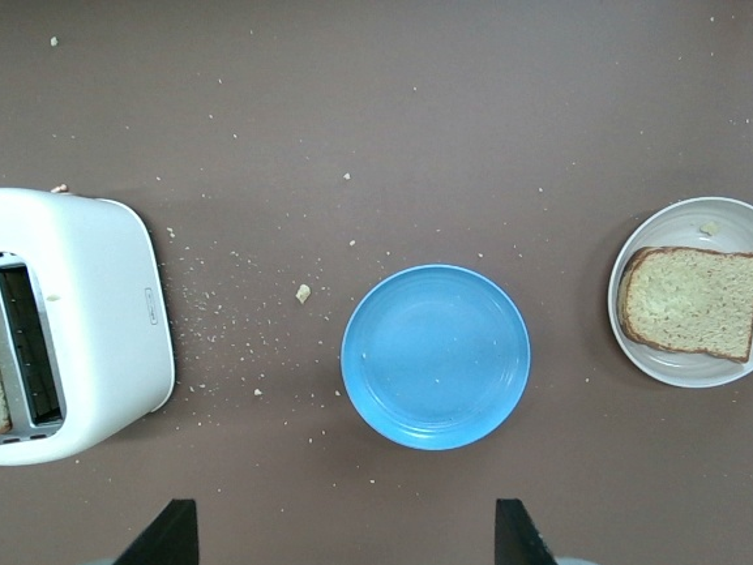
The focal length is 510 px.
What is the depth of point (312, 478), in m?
0.571
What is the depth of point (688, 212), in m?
0.519
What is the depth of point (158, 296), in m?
0.526
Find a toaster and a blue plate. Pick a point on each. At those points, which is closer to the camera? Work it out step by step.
Toaster: at (60, 268), depth ≈ 38.5 cm
Blue plate: at (435, 349), depth ≈ 54.5 cm
Depths: 38.5 < 54.5
Closer: toaster
